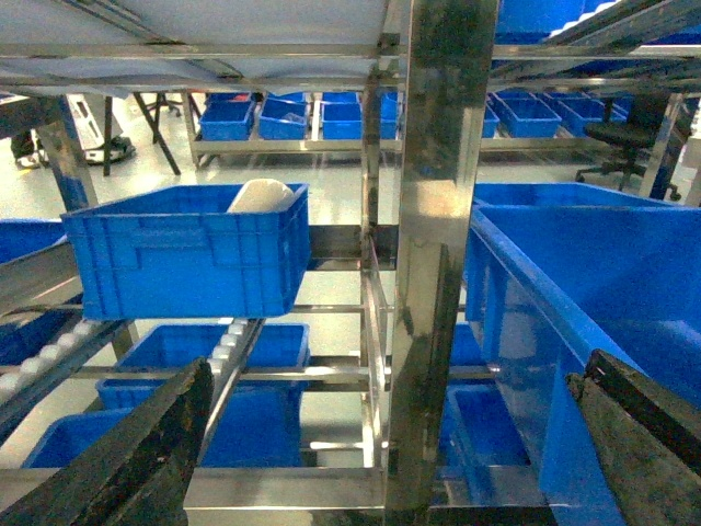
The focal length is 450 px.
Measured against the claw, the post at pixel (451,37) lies right.
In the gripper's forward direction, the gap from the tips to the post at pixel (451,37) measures 14cm.
